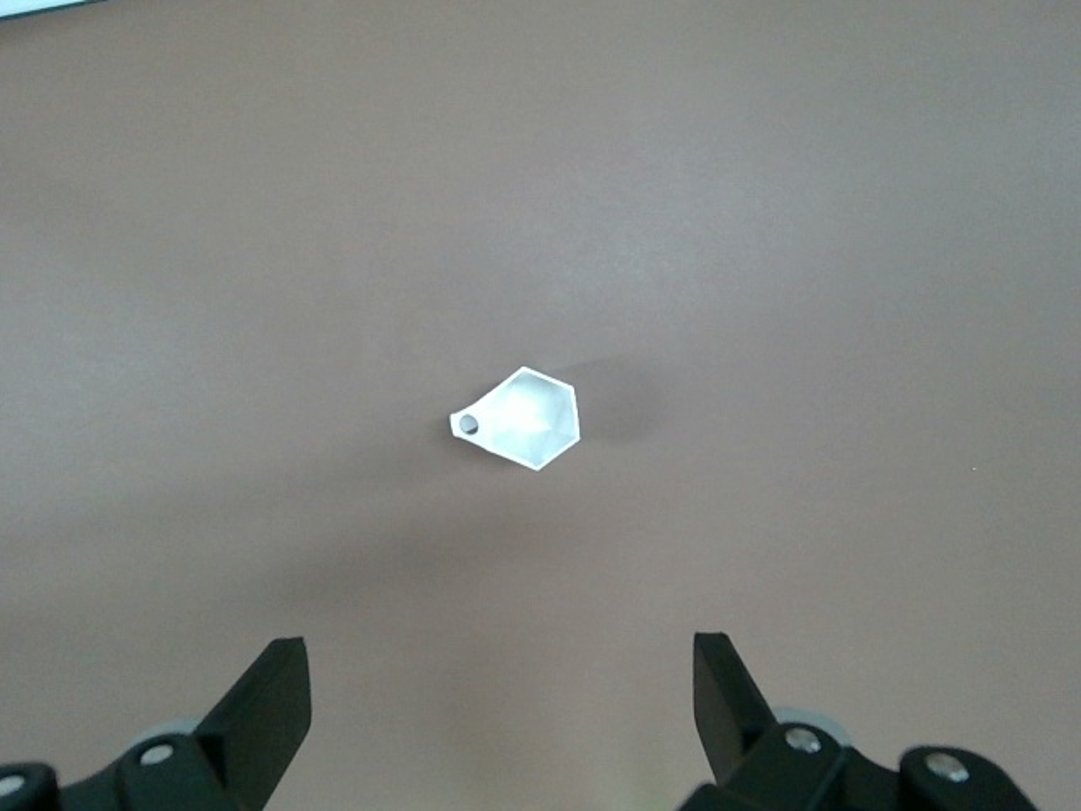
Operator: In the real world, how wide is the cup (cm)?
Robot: approximately 10.0 cm
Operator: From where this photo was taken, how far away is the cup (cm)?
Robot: approximately 62.7 cm
